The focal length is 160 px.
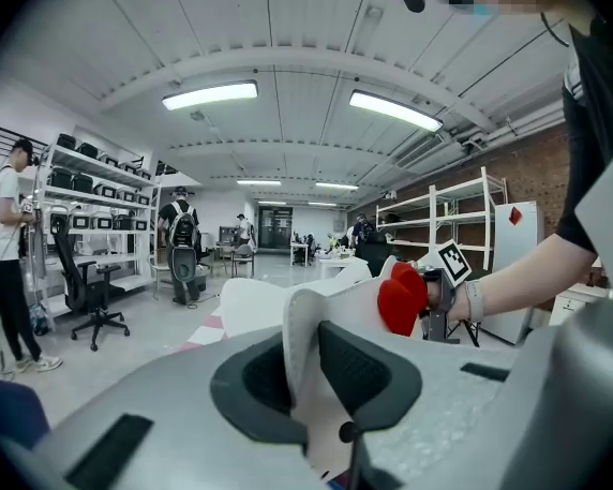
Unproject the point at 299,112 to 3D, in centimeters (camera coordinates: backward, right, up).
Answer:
(-209.7, -11.4, 207.0)

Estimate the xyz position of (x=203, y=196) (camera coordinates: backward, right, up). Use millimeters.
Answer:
(-4499, -3259, 1514)

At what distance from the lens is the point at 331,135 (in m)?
2.698

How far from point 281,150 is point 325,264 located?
271.1 centimetres

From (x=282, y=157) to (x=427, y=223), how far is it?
349.4 centimetres

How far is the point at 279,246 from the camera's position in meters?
5.043

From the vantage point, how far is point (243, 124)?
2.388 meters

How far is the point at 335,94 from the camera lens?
1.691m

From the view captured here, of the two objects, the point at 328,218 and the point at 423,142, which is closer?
the point at 423,142

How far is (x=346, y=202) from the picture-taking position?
4.820 m

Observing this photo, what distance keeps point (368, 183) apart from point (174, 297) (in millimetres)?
5601

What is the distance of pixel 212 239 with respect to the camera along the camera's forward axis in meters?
4.535

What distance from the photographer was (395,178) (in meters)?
4.164

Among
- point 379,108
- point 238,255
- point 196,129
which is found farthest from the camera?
point 238,255

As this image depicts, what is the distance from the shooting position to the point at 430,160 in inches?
96.83

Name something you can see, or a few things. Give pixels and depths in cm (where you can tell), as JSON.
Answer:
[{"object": "white cat-face backpack", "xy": [258, 306]}, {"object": "black-and-white marker cube", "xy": [451, 263], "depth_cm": 20.0}]

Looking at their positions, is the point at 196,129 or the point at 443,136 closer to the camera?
the point at 443,136

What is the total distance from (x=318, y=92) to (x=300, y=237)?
12.525 ft
